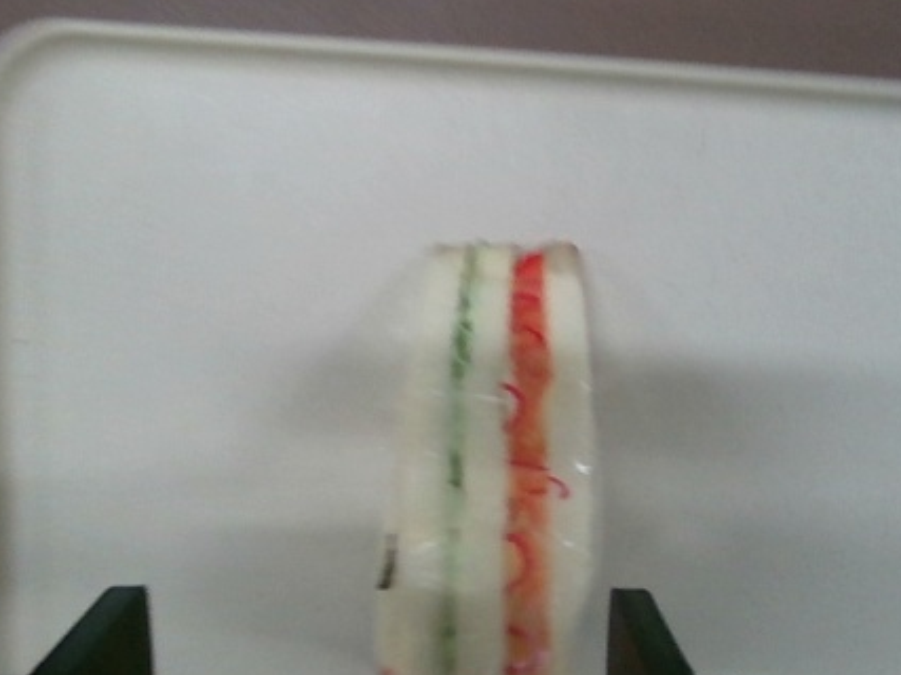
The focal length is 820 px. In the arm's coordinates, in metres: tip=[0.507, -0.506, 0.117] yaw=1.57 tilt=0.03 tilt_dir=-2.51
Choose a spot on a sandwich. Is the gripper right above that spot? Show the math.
Sandwich: at (494, 500)
Spot straight below the gripper: (404, 505)
Offset right in the image ~ 0.024 m
Offset up in the image ~ 0.002 m
Image right, in the arm's axes = (cos(yaw), sin(yaw)) = (cos(1.57), sin(1.57)) = (0.001, 1.000)
Image up, in the arm's axes = (-sin(yaw), cos(yaw)) = (-1.000, 0.001)
Move = offset right * image right + offset up * image up = 0.024 * (0.001, 1.000) + 0.002 * (-1.000, 0.001) = (-0.002, 0.024) m
Goal = tip + move = (0.507, -0.506) + (-0.002, 0.024) = (0.505, -0.482) m
Length of the move = sqrt((-0.002)**2 + 0.024**2) = 0.024 m
Lined up (within 0.02 m)? 0.024 >= 0.02, so no
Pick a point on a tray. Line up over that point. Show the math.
Tray: at (190, 247)
Spot straight below the gripper: (404, 505)
Offset right in the image ~ -0.073 m
Offset up in the image ~ 0.068 m
Image right, in the arm's axes = (cos(yaw), sin(yaw)) = (cos(1.57), sin(1.57)) = (0.001, 1.000)
Image up, in the arm's axes = (-sin(yaw), cos(yaw)) = (-1.000, 0.001)
Move = offset right * image right + offset up * image up = -0.073 * (0.001, 1.000) + 0.068 * (-1.000, 0.001) = (-0.068, -0.073) m
Goal = tip + move = (0.507, -0.506) + (-0.068, -0.073) = (0.439, -0.579) m
Length of the move = sqrt((-0.068)**2 + (-0.073)**2) = 0.100 m
Lined up to begin with (within 0.02 m)? 0.100 >= 0.02, so no
